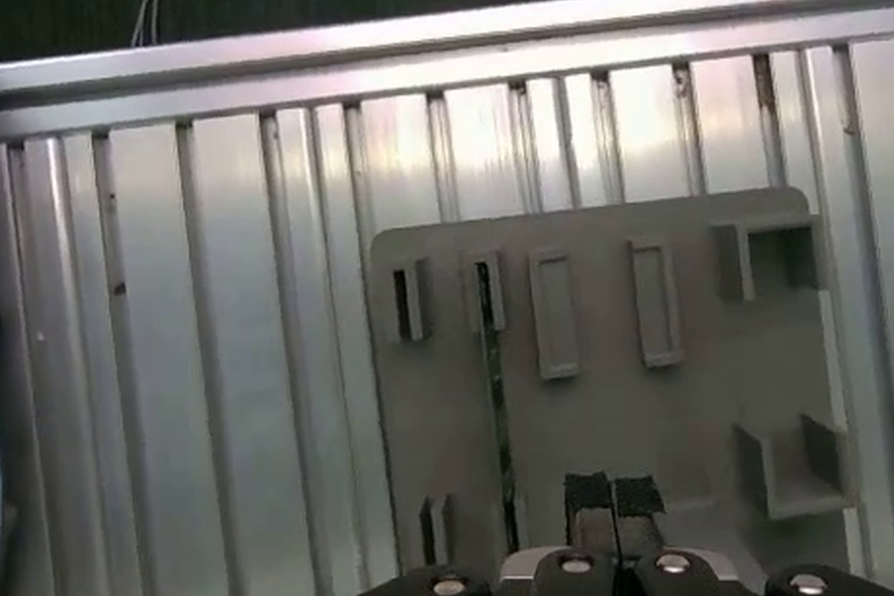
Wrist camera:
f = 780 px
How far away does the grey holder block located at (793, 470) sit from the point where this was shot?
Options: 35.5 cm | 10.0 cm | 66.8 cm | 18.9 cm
35.5 cm
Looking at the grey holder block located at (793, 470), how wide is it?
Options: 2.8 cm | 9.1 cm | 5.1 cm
5.1 cm
